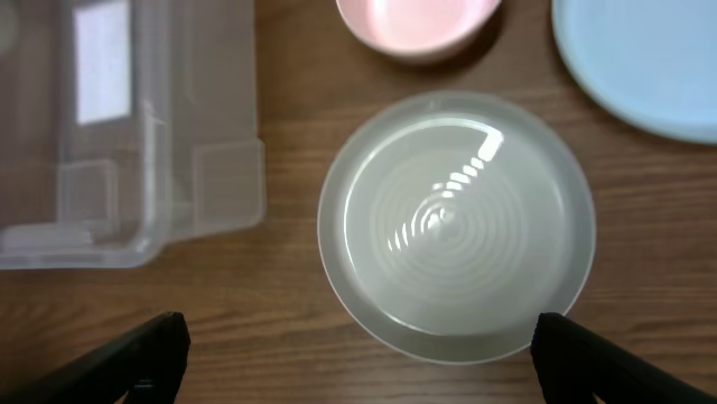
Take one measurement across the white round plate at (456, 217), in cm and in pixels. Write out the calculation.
Real span ≈ 19.3 cm
Edge pixels: (352, 313), (559, 139)
Apparent span = √((559 − 352)² + (313 − 139)²) = 270 px
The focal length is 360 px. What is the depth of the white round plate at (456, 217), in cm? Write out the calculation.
Depth = focal length × real span ÷ apparent span = 360 × 19.3 ÷ 270 = 25.7 cm
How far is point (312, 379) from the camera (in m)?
0.292
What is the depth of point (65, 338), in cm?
37.4
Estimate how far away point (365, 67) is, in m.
0.291
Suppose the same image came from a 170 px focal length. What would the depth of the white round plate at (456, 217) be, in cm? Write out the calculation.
Depth = focal length × real span ÷ apparent span = 170 × 19.3 ÷ 270 = 12.2 cm
